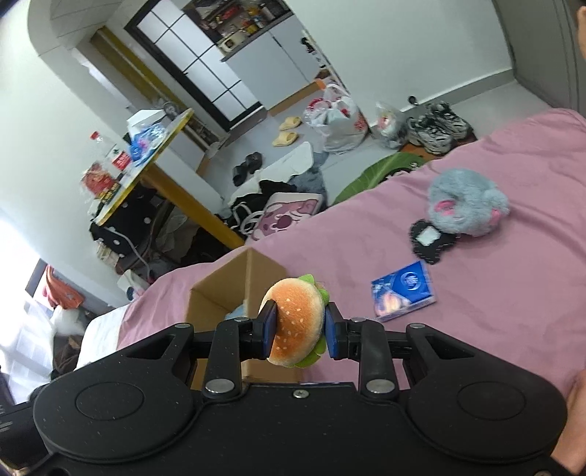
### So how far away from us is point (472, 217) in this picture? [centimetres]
Roughly 24.8 centimetres from the viewpoint.

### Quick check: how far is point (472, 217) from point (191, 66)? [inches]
The distance is about 121.1 inches.

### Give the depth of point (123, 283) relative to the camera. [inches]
48.0 inches or so.

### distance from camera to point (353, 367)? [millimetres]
285 millimetres, roughly.

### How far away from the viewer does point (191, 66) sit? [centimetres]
The depth is 230.2 centimetres.

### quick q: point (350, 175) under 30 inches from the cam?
no

